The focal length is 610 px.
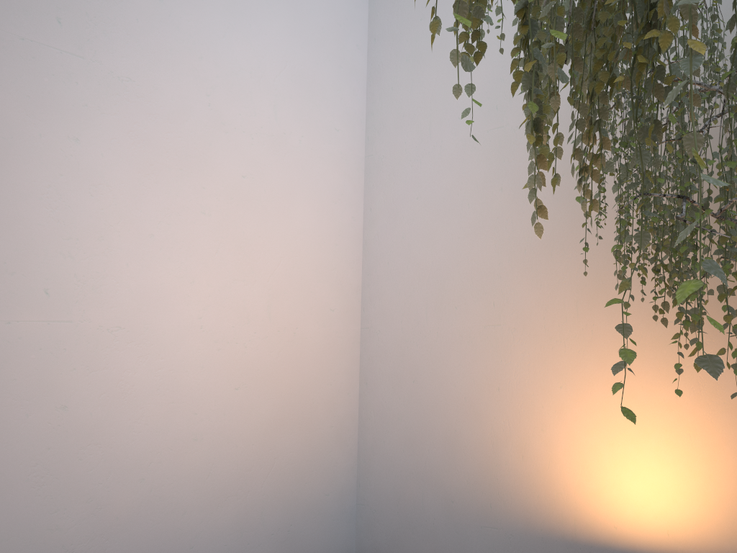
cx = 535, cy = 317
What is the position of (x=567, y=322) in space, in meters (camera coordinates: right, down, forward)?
(0.12, 0.02, 2.48)

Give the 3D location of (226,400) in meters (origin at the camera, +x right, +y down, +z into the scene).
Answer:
(-1.25, 0.34, 2.44)

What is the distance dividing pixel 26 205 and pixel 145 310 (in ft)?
1.56

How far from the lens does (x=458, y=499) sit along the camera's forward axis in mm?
2714

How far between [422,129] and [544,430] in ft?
5.12

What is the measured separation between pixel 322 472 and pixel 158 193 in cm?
140

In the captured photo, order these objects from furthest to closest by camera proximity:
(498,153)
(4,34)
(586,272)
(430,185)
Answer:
(430,185) > (498,153) > (4,34) > (586,272)

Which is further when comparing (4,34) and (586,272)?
(4,34)

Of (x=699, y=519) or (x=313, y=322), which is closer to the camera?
(x=699, y=519)

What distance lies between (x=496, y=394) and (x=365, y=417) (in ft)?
2.60

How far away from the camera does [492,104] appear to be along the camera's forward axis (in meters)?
2.71

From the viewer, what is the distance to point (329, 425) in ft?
9.47

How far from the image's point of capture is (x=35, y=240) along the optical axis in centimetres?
190

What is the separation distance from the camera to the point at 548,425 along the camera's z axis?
2505 millimetres

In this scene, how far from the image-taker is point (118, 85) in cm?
210

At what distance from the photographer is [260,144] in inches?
102

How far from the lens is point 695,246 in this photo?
185cm

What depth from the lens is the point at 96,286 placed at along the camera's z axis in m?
2.04

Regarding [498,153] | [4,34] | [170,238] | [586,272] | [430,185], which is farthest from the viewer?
[430,185]

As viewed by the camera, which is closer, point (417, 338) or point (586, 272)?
point (586, 272)

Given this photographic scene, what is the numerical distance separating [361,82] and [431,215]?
85cm

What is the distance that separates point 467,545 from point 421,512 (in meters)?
0.29

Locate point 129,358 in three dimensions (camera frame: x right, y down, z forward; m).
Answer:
(-1.44, 0.14, 2.13)
